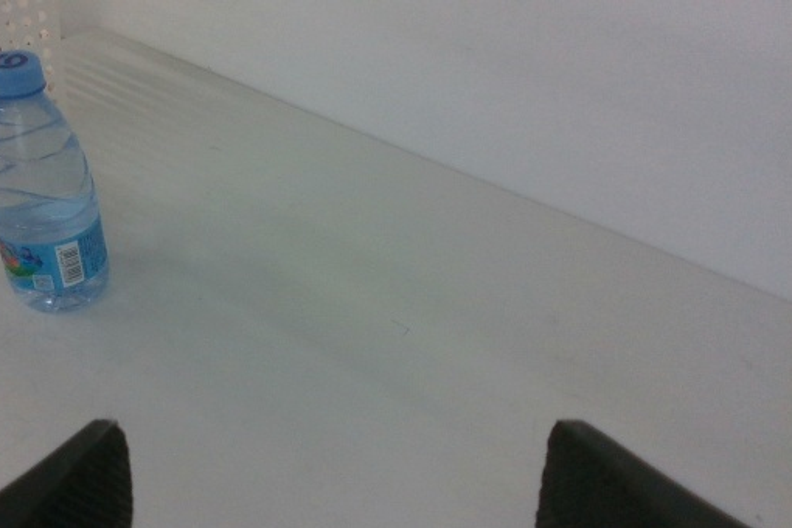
the bottle @ (44,187) distance along gripper axis:
29.8 cm
lateral gap to the bottle @ (44,187):
15.7 cm to the left
